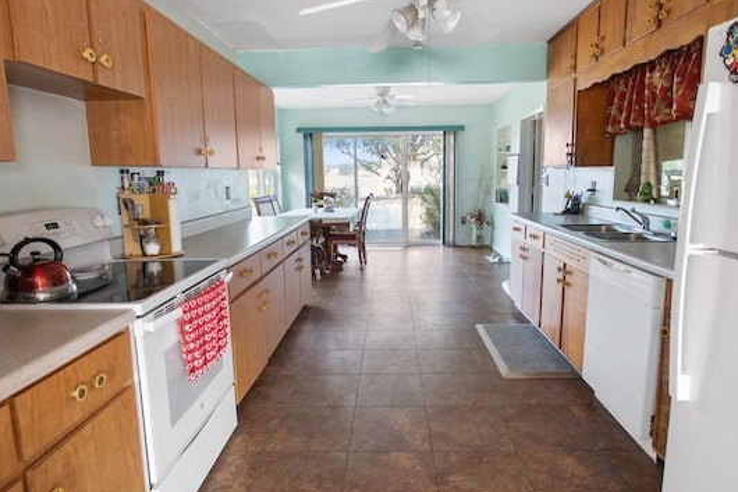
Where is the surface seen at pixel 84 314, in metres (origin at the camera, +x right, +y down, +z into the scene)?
(-0.84, 0.20, 1.35)

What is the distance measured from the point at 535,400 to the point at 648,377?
2.38ft

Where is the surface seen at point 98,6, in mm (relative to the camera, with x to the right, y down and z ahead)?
(-1047, -929, 1782)

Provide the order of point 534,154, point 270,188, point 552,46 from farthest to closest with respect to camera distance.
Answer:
point 270,188 → point 534,154 → point 552,46

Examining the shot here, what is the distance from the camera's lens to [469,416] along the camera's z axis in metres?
2.31

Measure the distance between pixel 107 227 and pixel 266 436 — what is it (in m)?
1.25

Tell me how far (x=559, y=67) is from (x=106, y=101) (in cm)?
343

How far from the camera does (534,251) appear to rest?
335 centimetres

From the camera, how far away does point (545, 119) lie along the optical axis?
4.16 m

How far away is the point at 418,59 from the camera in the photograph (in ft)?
13.7

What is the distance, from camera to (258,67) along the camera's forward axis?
433cm

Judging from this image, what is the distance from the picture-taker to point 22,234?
169 centimetres

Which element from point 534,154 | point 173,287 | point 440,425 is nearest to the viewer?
point 173,287

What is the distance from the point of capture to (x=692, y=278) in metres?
1.14

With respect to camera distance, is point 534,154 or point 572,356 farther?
point 534,154

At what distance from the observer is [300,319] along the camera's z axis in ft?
12.9

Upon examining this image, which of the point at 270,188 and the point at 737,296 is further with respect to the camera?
the point at 270,188

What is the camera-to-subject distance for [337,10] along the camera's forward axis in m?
3.23

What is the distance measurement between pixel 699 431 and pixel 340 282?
14.1 ft

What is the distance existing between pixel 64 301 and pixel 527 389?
7.52ft

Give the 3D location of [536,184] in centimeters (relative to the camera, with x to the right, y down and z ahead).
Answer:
(215, -78, 560)

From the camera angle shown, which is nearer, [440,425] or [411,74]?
[440,425]

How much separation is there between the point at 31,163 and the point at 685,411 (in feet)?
8.09
